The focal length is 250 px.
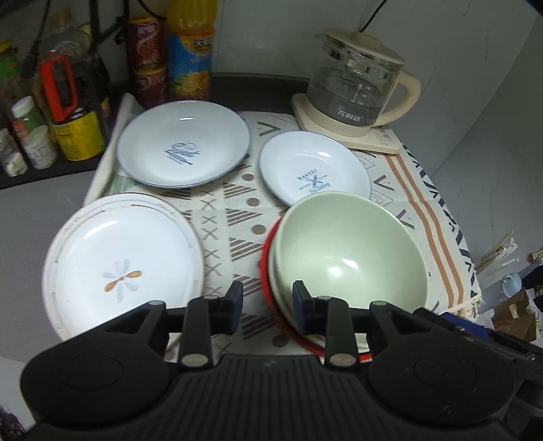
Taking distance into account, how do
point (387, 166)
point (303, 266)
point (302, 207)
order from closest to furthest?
point (302, 207) < point (303, 266) < point (387, 166)

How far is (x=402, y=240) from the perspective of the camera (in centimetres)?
23.6

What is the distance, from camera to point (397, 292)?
9.00 inches

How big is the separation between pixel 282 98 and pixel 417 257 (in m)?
0.425

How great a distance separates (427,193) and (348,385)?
50.4cm

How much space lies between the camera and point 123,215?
0.910 ft

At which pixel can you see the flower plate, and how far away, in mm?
(122, 258), 261 mm

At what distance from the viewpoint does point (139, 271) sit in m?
0.259

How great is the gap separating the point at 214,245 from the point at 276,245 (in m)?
0.130

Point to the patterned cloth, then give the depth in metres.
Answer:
(234, 221), 0.321 metres

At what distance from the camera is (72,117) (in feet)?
0.800

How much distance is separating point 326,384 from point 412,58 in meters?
0.722

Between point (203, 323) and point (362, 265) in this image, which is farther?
point (362, 265)

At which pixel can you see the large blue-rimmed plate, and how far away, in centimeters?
[183, 149], 37.0 centimeters

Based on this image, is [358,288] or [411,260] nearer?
[411,260]

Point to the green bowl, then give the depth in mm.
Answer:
(346,251), 270 mm

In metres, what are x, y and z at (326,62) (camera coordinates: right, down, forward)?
(0.097, -0.275, 0.348)

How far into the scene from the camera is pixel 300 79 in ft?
1.610

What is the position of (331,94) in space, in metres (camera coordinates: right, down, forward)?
(0.106, -0.223, 0.373)

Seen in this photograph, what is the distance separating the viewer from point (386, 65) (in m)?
0.305

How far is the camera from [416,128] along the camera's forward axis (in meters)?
0.703

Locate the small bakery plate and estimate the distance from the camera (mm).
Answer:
[314,170], 392 mm
